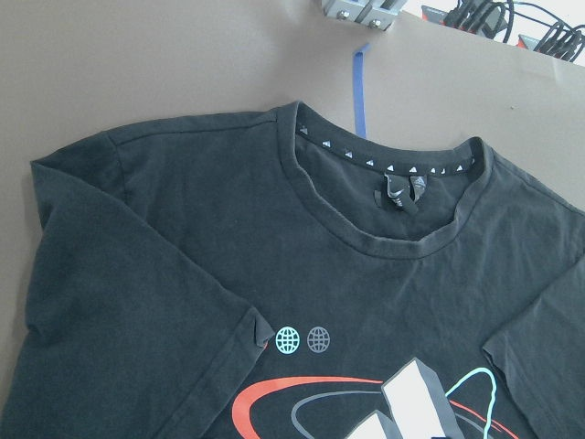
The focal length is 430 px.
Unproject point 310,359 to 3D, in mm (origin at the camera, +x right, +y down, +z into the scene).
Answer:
(12, 96, 296)

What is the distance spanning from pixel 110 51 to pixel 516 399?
41.3 cm

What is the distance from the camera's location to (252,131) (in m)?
0.313

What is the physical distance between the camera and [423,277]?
344 millimetres

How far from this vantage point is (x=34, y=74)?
27.2cm

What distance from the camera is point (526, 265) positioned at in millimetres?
391

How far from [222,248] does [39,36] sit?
0.184 m

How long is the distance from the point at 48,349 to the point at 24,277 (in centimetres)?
4.8

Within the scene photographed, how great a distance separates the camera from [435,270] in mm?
350

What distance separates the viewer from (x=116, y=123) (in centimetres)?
28.6

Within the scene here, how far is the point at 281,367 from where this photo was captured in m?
0.288

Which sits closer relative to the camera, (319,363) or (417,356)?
(319,363)

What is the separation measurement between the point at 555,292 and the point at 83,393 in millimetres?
393

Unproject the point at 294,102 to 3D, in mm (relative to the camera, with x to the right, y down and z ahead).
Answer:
(1, -91, 324)

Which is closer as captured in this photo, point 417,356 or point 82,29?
point 82,29

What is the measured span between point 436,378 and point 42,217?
298mm

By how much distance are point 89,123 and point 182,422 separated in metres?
0.198

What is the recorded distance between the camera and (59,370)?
0.232m

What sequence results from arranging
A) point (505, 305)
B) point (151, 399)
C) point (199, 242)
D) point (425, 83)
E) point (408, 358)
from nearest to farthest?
point (151, 399) < point (199, 242) < point (408, 358) < point (505, 305) < point (425, 83)

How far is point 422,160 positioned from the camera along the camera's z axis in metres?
0.368

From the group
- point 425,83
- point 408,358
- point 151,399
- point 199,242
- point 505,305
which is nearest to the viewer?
point 151,399

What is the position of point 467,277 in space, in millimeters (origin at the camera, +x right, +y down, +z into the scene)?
(148, 47, 361)

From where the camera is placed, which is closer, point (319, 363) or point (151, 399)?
point (151, 399)
